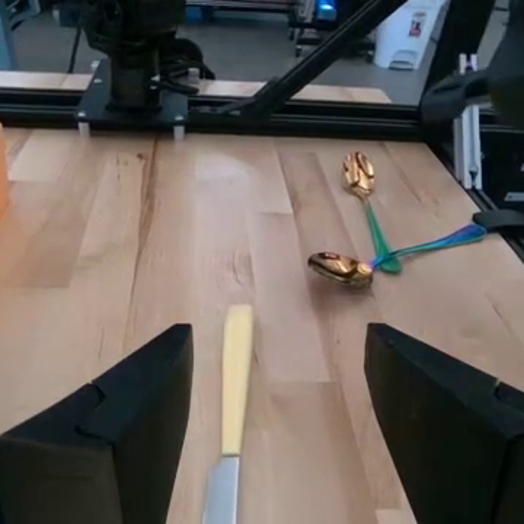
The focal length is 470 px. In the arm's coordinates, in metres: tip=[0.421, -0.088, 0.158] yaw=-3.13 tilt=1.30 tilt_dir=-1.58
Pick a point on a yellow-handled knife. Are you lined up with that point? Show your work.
Yellow-handled knife: pixel (235, 382)
Spot straight below the gripper: below the picture
Error right in the picture ≈ -0.001 m
Error up in the picture ≈ 0.115 m
Picture right, in the arm's axes = (cos(yaw), sin(yaw)) = (cos(-3.13), sin(-3.13)) = (-1.000, -0.012)
Picture up, in the arm's axes = (-sin(yaw), cos(yaw)) = (0.012, -1.000)
Move = error right × picture right + error up × picture up = -0.001 × (-1.000, -0.012) + 0.115 × (0.012, -1.000) = (0.002, -0.115) m
Goal = tip + move = (0.421, -0.088) + (0.002, -0.115) = (0.423, -0.203) m
Distance to move = √(0.002² + (-0.115)²) = 0.115 m
Lined up (within 0.02 m)? 0.115 ≥ 0.02, so no
